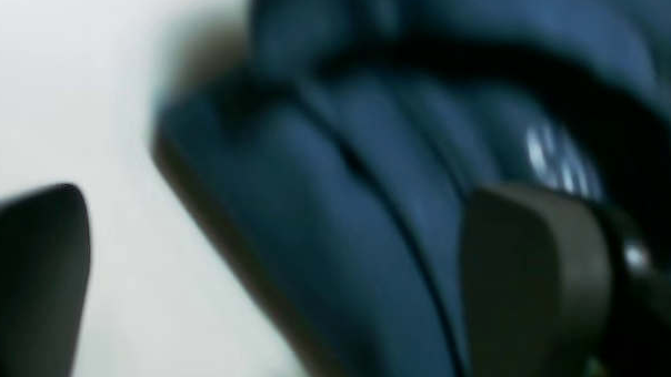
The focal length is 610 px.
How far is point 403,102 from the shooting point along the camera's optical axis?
182mm

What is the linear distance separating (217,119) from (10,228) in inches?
3.31

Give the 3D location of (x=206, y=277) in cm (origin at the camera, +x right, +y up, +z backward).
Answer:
(-3.3, -2.3, -15.1)

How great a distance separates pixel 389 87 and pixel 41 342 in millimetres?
126

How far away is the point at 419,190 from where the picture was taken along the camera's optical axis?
179 mm

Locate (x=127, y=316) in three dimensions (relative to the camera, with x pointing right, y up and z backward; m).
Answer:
(-0.050, -0.031, -0.139)

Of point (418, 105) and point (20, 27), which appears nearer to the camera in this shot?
point (20, 27)

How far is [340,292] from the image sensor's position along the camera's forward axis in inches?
6.44

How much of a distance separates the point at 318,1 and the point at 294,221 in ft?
0.19

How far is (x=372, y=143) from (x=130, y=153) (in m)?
0.07

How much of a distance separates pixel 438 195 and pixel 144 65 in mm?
90

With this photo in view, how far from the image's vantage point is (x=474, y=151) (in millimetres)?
192

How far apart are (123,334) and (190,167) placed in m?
0.04

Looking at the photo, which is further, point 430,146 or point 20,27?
point 430,146

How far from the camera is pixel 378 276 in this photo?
16.9cm

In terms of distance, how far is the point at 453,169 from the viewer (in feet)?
0.61

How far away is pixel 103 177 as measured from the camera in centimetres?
14.0

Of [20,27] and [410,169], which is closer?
[20,27]

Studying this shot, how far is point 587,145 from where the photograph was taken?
212mm

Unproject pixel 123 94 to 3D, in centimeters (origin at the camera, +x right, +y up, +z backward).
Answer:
(-5.1, 2.2, -14.4)

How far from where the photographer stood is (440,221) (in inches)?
7.12
